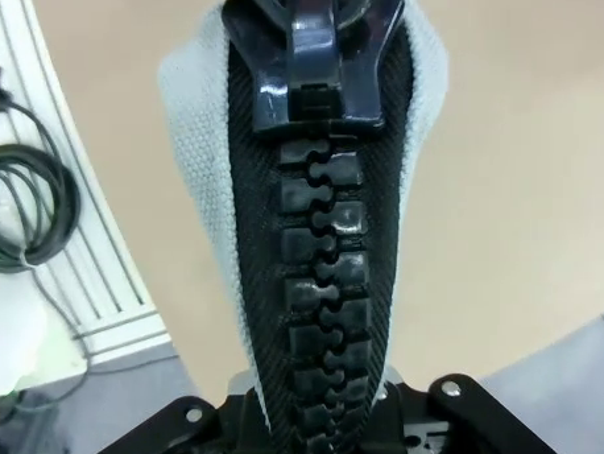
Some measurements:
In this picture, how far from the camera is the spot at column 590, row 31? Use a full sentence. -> Along the camera's viewing axis, the spot at column 590, row 31 is 0.395 m out.
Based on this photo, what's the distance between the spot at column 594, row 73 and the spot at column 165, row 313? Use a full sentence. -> As the crow flies, the spot at column 594, row 73 to the spot at column 165, row 313 is 0.484 m.
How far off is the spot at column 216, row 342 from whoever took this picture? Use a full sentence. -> The spot at column 216, row 342 is at a depth of 0.437 m.
